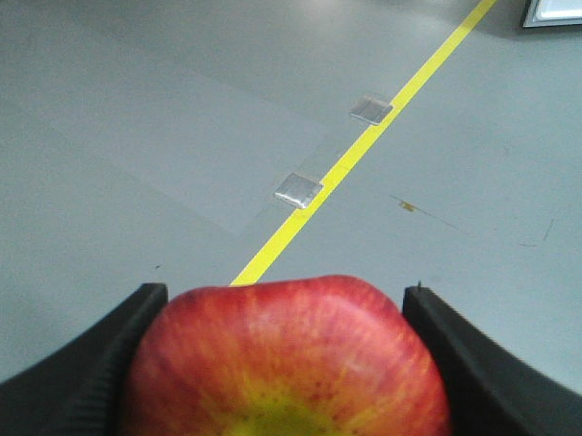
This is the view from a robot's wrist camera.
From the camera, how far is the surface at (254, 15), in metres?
about 2.148 metres
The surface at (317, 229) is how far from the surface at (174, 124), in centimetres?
about 71.6 centimetres
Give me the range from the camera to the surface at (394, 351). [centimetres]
about 9.6 centimetres
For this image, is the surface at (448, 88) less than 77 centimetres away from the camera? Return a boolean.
false
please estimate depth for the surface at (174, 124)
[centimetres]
about 172.8 centimetres
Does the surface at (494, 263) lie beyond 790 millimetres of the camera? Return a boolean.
true
